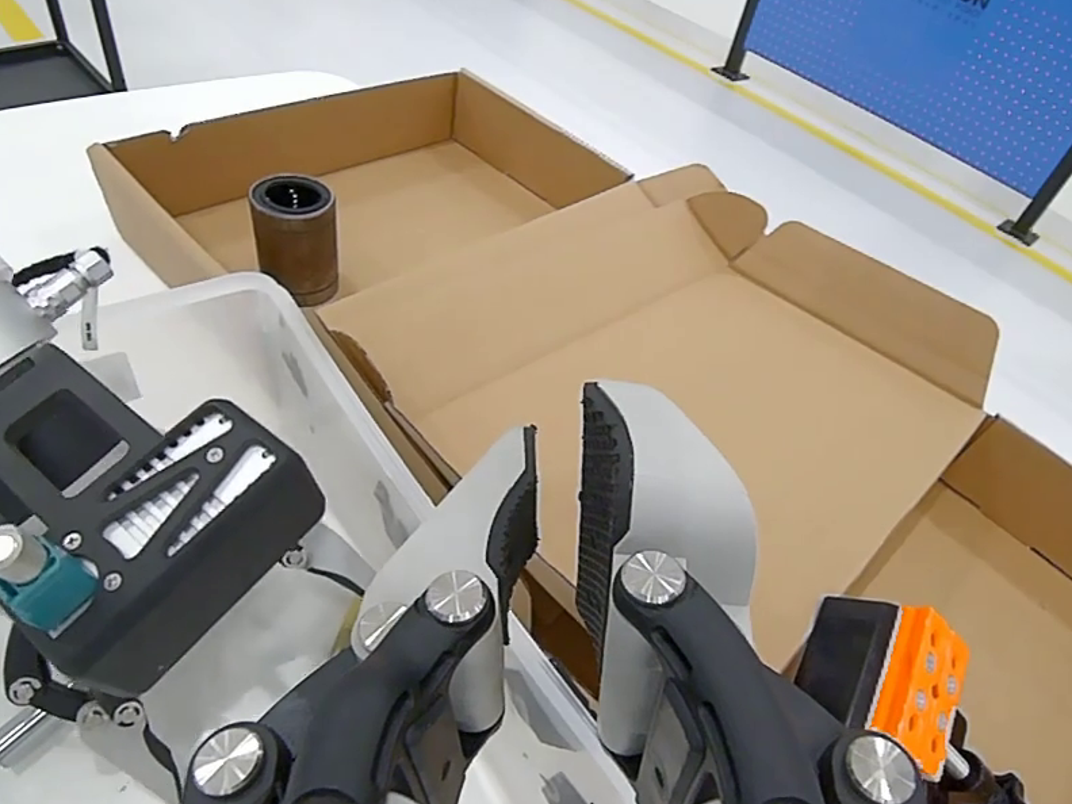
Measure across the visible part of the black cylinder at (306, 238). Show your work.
Actual span ≈ 4.9 cm
Opposite edges: (256, 242), (337, 237)
Span in pixels = √((337 − 256)² + (242 − 237)²) = 81 px
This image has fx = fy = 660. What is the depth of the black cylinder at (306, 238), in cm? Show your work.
Distance from the camera = focal length × actual span / span in pixels = 660 × 4.9 / 81 = 39.9 cm
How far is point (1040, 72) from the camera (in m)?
2.023
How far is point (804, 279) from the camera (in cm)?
45.8
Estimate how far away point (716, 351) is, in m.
0.415
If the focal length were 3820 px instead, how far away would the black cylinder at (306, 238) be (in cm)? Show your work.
Distance from the camera = focal length × actual span / span in pixels = 3820 × 4.9 / 81 = 231.1 cm
